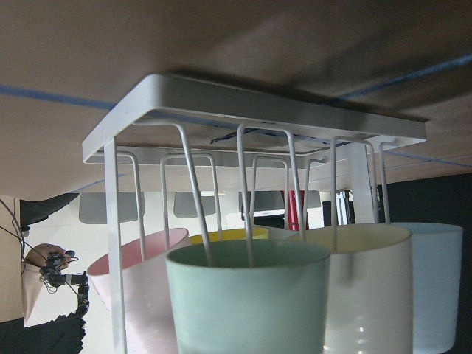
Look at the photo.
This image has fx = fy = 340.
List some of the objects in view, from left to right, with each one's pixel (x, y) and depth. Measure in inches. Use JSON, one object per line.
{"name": "pink cup", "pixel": [149, 318], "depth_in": 8.8}
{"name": "white metal cup rack", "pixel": [158, 99], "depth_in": 5.5}
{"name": "light blue cup", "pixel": [278, 305], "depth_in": 5.1}
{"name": "light blue cup", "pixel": [436, 248], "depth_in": 8.7}

